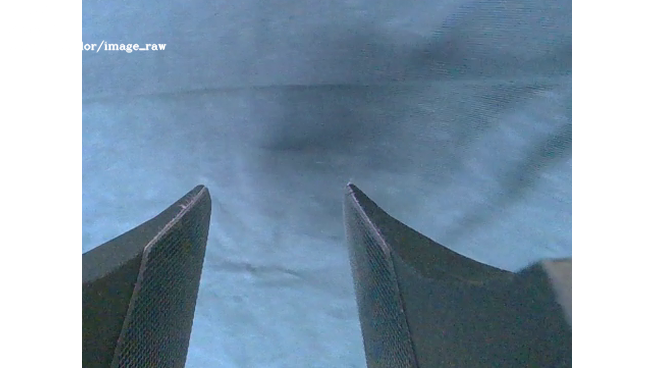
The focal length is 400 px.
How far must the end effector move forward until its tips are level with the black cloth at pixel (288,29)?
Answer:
3.9 cm
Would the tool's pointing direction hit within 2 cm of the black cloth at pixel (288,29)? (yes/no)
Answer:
no
